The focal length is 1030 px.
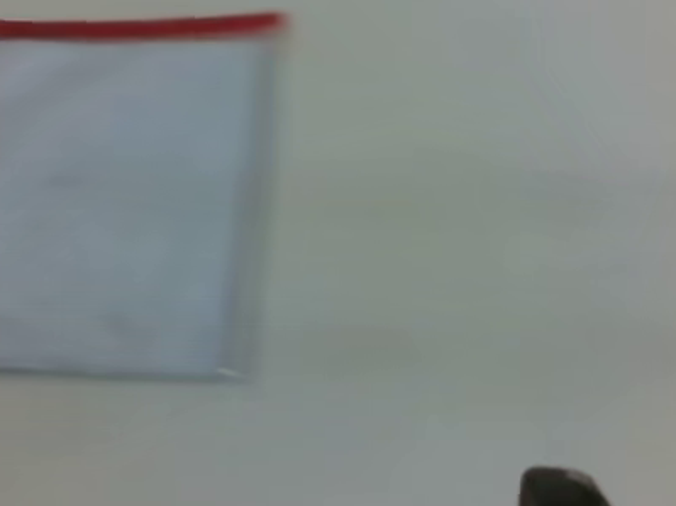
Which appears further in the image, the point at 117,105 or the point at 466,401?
the point at 117,105

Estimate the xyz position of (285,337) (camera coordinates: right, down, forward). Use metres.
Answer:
(-0.027, 0.044, 0.526)

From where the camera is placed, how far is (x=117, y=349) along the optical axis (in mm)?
530

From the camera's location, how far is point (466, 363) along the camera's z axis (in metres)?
0.512

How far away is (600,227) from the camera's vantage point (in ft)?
1.773

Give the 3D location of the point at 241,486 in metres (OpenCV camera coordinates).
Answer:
(-0.046, 0.112, 0.492)

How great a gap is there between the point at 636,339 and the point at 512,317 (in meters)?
0.059

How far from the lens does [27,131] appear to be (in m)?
0.598

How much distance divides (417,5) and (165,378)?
0.885 ft

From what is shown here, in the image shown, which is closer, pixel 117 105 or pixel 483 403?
pixel 483 403

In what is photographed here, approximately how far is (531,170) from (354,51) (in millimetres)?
129

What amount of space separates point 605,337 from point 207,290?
0.203m

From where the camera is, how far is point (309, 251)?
0.548 m

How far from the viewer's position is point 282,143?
1.905 ft

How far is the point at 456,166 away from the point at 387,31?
0.340ft

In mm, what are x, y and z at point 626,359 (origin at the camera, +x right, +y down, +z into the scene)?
(139, 52, 506)

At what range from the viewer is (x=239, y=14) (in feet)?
2.060

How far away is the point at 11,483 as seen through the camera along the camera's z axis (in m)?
0.503

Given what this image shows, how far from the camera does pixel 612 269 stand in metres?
0.529

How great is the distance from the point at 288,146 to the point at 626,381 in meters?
0.220
